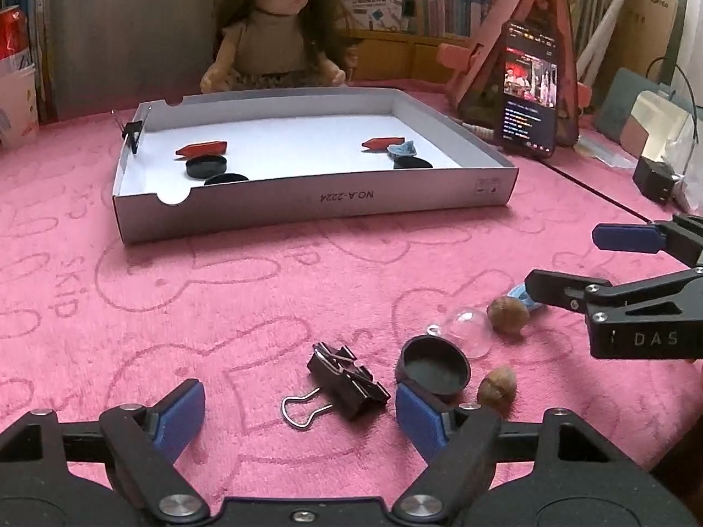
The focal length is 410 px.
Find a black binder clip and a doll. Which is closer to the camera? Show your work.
Black binder clip: at (352, 388), depth ≈ 16.2 cm
Doll: at (278, 38), depth ≈ 44.8 cm
Depths: 16.2 < 44.8
Closer: black binder clip
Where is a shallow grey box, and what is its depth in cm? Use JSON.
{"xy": [294, 142], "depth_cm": 38.0}
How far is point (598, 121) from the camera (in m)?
0.583
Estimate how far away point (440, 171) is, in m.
0.272
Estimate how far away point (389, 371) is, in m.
0.184
